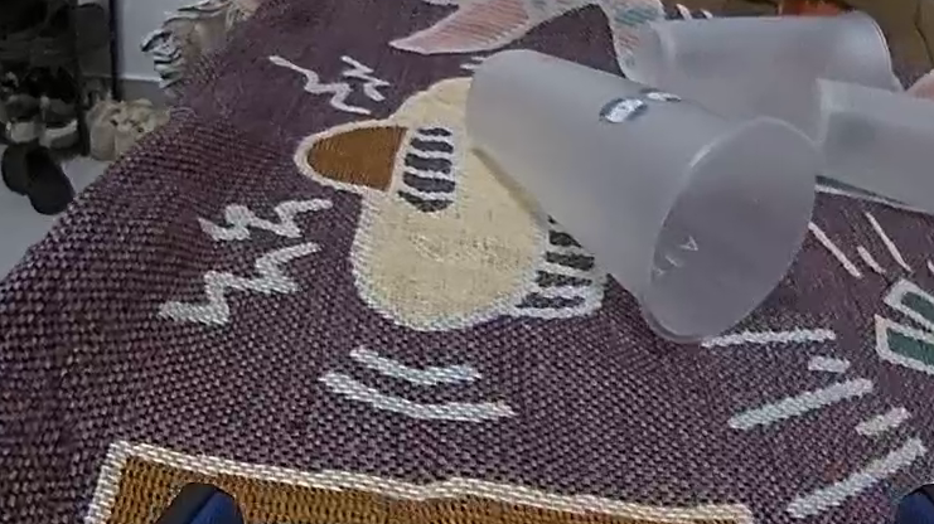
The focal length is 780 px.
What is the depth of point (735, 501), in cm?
22.0
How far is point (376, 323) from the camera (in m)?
0.254
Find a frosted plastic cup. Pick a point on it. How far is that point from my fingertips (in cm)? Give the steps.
Where the fingertips would meet: at (562, 464), depth ~ 13.1 cm
Frosted plastic cup: at (686, 202), depth ~ 24.2 cm
Ahead = object depth - fingertip depth = 24.2 - 13.1 = 11.1 cm
Right of the fingertips ~ 3.9 cm
Down from the fingertips ~ -5.4 cm
Total distance = sqrt(ahead**2 + right**2 + down**2) = sqrt(11.1**2 + 3.9**2 + (-5.4)**2) = 12.9 cm
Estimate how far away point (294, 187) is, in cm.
30.8
